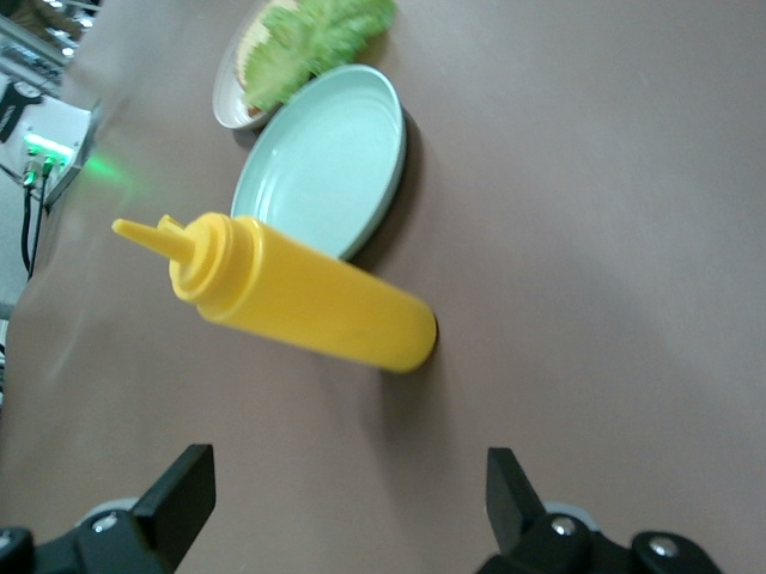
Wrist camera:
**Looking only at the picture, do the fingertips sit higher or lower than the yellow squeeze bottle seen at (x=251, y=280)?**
In the picture, the fingertips appear lower than the yellow squeeze bottle seen at (x=251, y=280).

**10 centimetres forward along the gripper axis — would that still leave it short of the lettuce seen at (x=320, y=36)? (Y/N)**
Y

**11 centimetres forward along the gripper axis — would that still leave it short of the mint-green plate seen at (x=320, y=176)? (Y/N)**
Y

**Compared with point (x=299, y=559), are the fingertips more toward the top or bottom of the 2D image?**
The fingertips are closer to the top edge than point (x=299, y=559).

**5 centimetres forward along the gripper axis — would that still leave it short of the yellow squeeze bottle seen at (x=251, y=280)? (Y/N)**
N

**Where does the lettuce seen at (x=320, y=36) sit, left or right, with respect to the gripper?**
It's left for the lettuce seen at (x=320, y=36).

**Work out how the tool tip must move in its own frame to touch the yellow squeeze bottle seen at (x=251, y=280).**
The gripper should go 1.6 inches to the left, 2.4 inches up and 1.0 inches forward.

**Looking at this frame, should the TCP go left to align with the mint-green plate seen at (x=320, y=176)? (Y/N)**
Y

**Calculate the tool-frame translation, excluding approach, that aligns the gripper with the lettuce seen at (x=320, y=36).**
The sideways and vertical offset from the gripper's axis to the lettuce seen at (x=320, y=36) is 1.9 inches to the left and 10.4 inches up.

